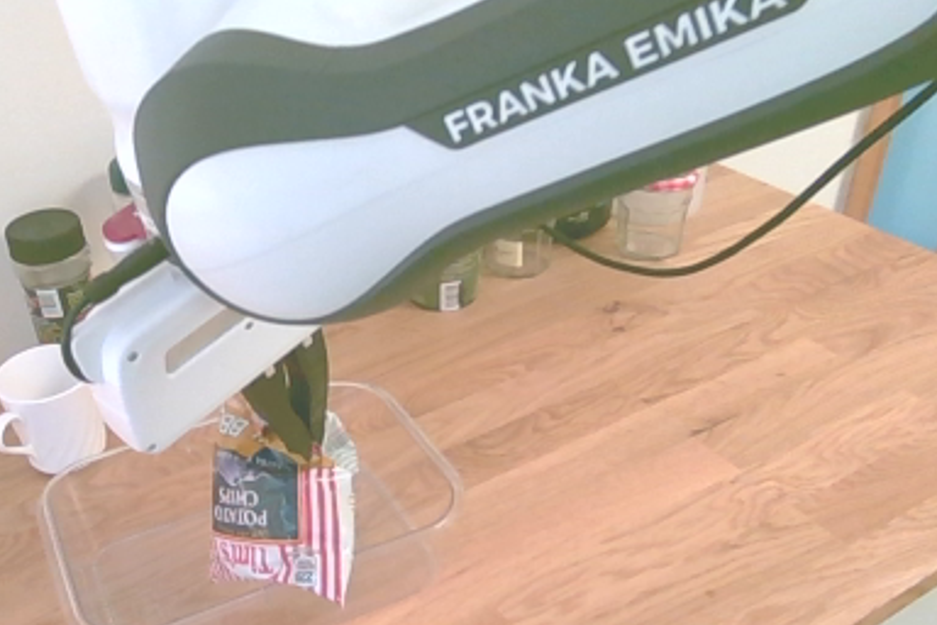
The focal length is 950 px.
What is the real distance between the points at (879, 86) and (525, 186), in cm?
8.4
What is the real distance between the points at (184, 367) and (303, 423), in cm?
11.9
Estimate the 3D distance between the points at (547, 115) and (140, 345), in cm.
24.2
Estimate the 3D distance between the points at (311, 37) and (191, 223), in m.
0.063
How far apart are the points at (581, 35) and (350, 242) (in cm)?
8.4
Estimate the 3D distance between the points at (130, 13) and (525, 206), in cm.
17.2
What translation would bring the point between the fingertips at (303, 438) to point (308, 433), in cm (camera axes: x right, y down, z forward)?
0.4, -0.4, -2.0
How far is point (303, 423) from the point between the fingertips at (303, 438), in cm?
2.9
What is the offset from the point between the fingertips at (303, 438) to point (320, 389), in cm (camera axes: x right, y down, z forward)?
1.1, -3.0, -3.3
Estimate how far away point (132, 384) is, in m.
0.437
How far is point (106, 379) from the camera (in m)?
0.440
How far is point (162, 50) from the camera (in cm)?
34.8
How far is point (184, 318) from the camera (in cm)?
43.9
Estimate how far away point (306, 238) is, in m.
0.272
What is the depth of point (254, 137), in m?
0.260
